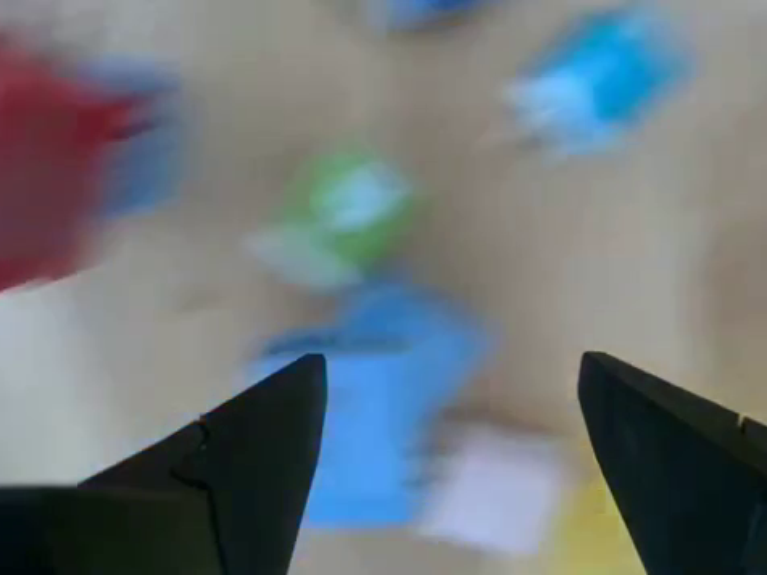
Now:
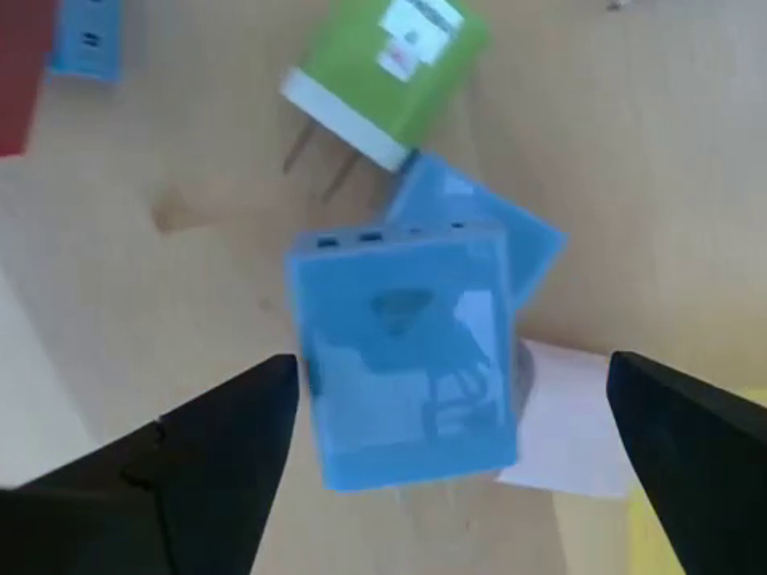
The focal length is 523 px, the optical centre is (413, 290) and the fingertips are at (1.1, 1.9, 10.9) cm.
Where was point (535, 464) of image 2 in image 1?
[464, 518]
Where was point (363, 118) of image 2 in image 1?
[327, 253]
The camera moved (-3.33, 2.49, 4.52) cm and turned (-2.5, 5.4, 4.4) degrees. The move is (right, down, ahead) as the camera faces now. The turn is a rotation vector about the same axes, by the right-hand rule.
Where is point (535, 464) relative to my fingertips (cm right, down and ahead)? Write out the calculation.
Same point in image 1: (464, 518)
Lens distortion: small
Corrected for the turn = (464, 518) rotated by (2.5, -5.4, -4.4) degrees = (430, 487)
Shift in x = 430 - 535 = -105 px
Pixels from centre = 430 - 413 = 17 px
Depth = (focal length * move right - pixels from centre * move ahead) / shift = (523 * (-3.33) - 17 * 4.52) / (-105) = (-1741.59 - 76.84) / (-105) = -1818.43 / (-105) = 17.3 cm
Right of the camera = (x - centre x) * depth / focal length = (535 - 413) * 17.3 / 523 = 4.0 cm
Down from the camera = (y - centre y) * depth / focal length = (464 - 290) * 17.3 / 523 = 5.8 cm
Offset = (right, down, depth) - fingertips = (4.0, 5.8, 17.3) - (1.1, 1.9, 10.9) = (2.9, 3.9, 6.4) cm
Would closing now pinch that exact spot? no
